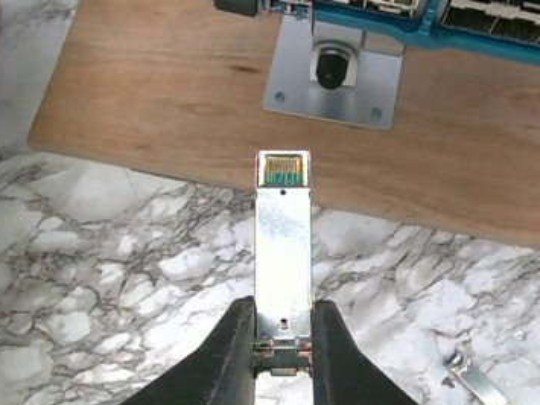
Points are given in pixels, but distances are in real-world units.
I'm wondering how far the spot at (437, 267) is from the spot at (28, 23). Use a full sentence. The distance from the spot at (28, 23) to the spot at (437, 267) is 0.391 metres.
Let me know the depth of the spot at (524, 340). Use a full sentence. The spot at (524, 340) appears at a camera distance of 0.405 metres.
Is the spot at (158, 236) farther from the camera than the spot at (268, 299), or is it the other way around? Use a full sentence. Of the two, the spot at (158, 236) and the spot at (268, 299), the farther is the spot at (158, 236).
